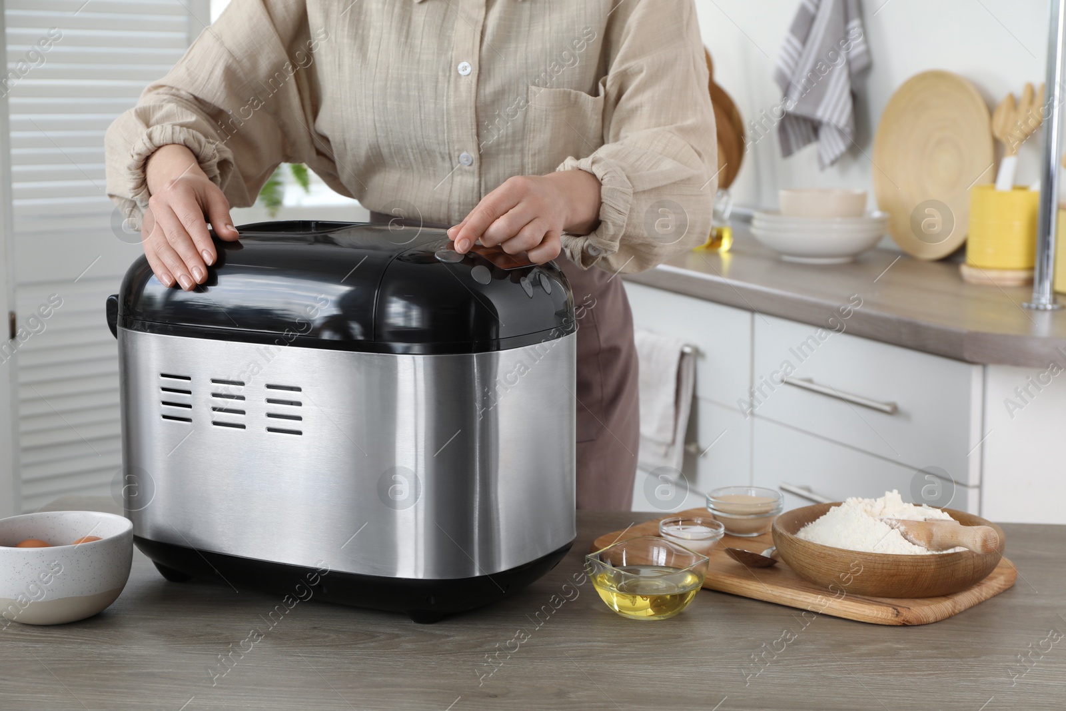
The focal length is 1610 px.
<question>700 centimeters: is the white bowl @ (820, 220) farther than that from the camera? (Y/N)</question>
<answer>N.</answer>
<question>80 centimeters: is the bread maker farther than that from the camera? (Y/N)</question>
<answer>Y.</answer>
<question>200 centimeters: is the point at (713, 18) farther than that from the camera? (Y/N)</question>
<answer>Y.</answer>
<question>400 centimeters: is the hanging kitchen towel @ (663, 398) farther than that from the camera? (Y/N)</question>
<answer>N.</answer>
